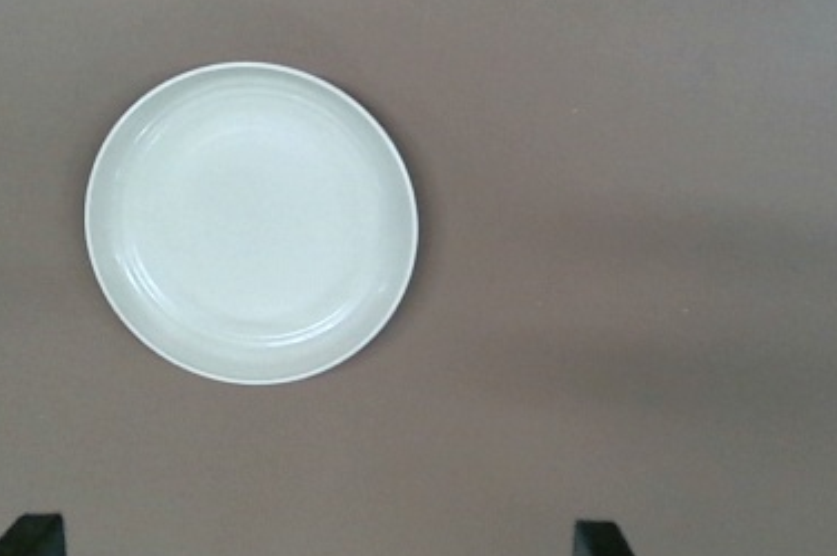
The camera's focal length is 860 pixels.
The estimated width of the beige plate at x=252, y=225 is 20.1 centimetres.
